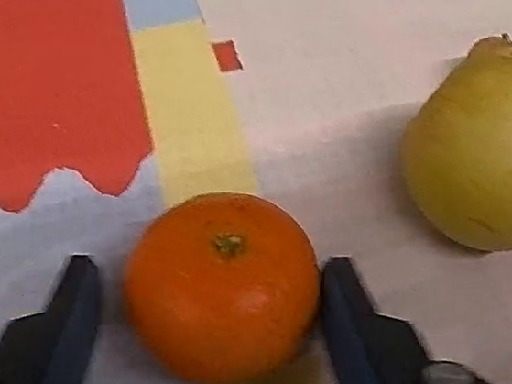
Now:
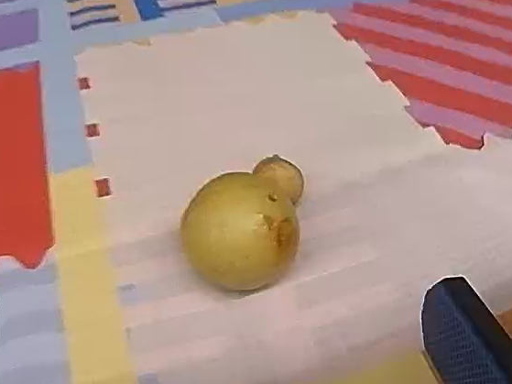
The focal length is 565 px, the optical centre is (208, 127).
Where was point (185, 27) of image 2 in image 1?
out of view
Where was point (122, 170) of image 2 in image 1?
[250, 31]
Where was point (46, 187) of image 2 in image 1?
[127, 49]
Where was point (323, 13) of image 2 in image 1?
out of view
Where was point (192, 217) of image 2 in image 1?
[455, 128]
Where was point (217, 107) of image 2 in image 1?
out of view
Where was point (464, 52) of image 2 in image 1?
out of view
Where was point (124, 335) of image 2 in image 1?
hidden
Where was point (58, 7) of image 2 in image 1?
out of view
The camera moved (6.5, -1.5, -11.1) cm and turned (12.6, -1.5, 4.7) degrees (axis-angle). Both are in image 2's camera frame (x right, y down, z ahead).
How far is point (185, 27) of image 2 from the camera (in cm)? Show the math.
In image 1: out of view, so can't triangulate
Estimated depth ≈ 41.7 cm
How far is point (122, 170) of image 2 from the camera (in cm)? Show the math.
In image 1: (250, 31)
Lens distortion: small
Without the rotation = (250, 31) rotated by (-12.6, 1.5, -4.7) degrees = (261, 152)
Shift in x = 261 − 122 = 139 px
Pixels from centre = 261 − 208 = 53 px
Depth = (focal length × move right − pixels from centre × move ahead) ÷ shift = (565 × 6.5 − 53 × (-11.1)) ÷ 139 = (3672.5 − (-588.3)) ÷ 139 = 4260.8 ÷ 139 = 30.7 cm
